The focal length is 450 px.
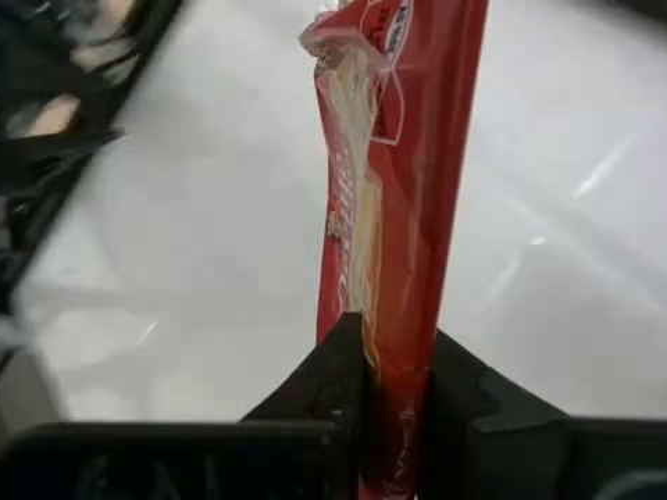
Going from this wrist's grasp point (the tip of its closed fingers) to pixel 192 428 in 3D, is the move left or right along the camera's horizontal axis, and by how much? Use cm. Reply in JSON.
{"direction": "left", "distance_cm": 2.0}

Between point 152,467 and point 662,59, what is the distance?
1.376ft

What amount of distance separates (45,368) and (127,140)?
35.5cm

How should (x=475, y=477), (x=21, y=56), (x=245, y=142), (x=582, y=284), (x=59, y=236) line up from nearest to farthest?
(x=475, y=477)
(x=21, y=56)
(x=582, y=284)
(x=245, y=142)
(x=59, y=236)

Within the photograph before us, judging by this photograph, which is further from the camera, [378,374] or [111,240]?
[111,240]

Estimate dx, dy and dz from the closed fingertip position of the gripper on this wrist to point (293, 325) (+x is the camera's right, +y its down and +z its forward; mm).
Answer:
(-49, 57, 344)

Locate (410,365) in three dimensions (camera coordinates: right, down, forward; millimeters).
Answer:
(13, 20, 76)

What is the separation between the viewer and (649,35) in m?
0.335

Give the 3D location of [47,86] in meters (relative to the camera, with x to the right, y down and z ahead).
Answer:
(-0.191, -0.109, 0.295)

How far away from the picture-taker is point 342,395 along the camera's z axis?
6.5 cm

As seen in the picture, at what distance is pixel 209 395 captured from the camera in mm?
492

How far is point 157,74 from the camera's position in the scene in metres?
0.606

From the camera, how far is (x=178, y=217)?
551 mm

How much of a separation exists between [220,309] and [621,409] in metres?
0.381

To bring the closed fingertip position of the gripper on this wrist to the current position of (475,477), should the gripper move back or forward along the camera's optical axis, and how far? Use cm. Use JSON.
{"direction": "back", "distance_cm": 5.5}

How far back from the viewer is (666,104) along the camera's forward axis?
32.4cm

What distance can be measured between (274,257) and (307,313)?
0.234 ft

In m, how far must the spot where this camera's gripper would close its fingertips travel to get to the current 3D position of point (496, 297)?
0.284

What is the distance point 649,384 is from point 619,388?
0.019m

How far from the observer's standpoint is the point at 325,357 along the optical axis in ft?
0.256

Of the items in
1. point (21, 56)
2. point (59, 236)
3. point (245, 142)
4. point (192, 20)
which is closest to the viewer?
point (21, 56)

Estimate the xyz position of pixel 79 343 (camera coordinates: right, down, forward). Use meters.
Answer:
(-0.353, 0.131, 0.614)

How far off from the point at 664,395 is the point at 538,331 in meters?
0.087

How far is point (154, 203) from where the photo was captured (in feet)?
1.885

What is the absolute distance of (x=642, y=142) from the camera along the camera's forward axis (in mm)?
328

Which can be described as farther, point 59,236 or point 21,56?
point 59,236

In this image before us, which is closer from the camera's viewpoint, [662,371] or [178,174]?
[662,371]
